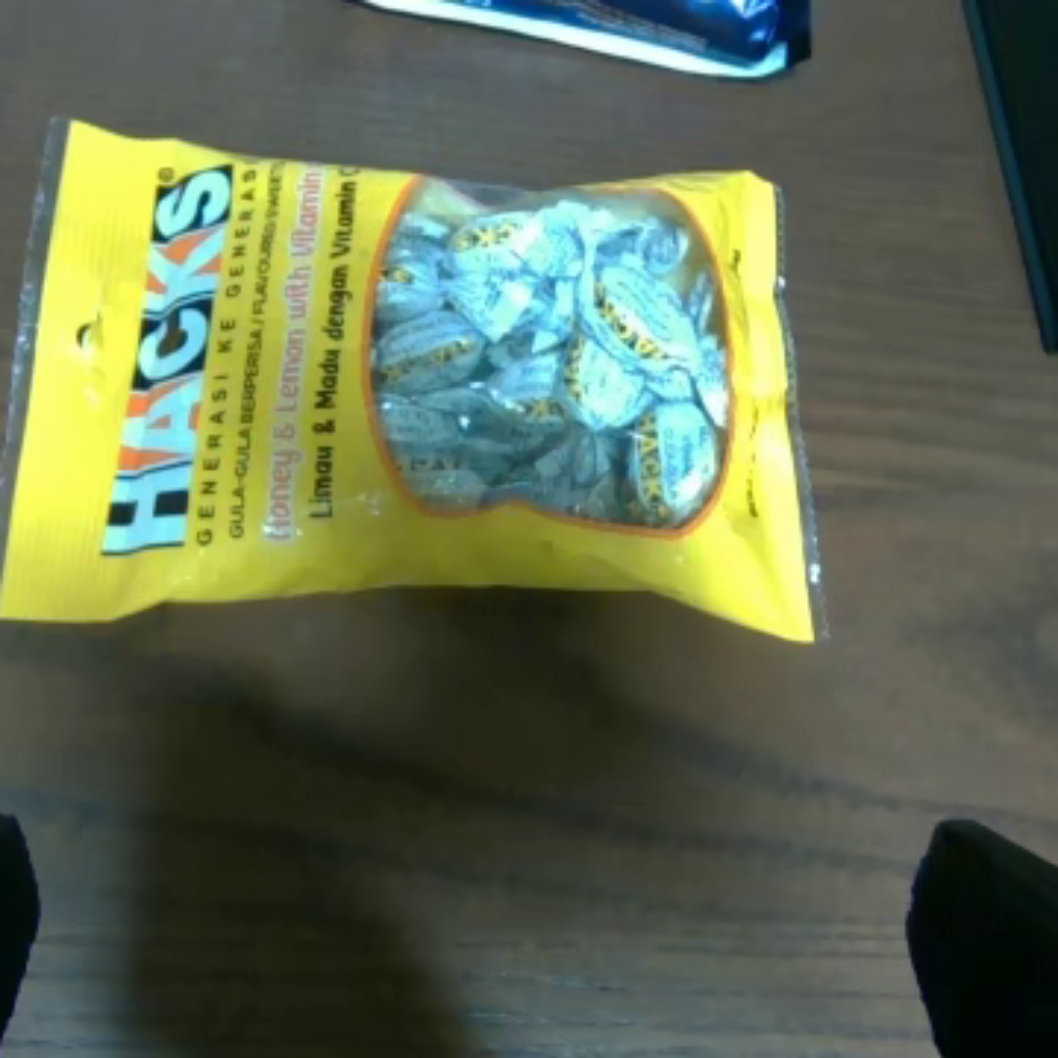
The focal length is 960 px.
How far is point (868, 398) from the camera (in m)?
0.235
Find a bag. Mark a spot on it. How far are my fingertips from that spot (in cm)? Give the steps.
Where the fingertips would meet: at (456, 868), depth ≈ 9.5 cm
Bag: at (383, 380), depth ≈ 18.6 cm
Ahead = object depth - fingertip depth = 18.6 - 9.5 = 9.1 cm
Right of the fingertips ≈ -1.5 cm
Down from the fingertips ≈ -6.3 cm
Distance = sqrt(ahead^2 + right^2 + down^2) = sqrt(9.1^2 + (-1.5)^2 + (-6.3)^2) = 11.2 cm
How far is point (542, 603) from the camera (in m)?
0.209
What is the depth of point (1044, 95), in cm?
25.4
